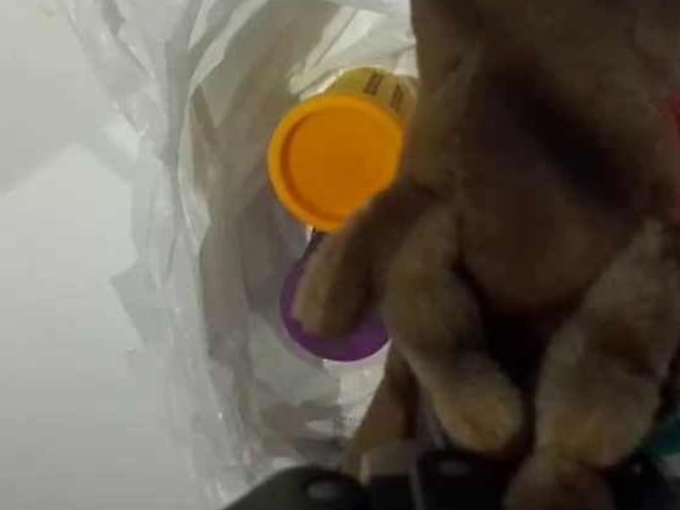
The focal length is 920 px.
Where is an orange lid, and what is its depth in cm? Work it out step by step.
Pixel: (341, 137)
Edge pixels: (280, 197), (384, 110)
Apparent size = sqrt((384 - 280)**2 + (197 - 110)**2) = 136 px
Real size ~ 4.8 cm
Depth = focal length * real size / apparent size = 920 * 4.8 / 136 = 32.5 cm
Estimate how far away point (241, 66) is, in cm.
33.7
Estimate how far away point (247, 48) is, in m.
0.335
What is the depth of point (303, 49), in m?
0.340
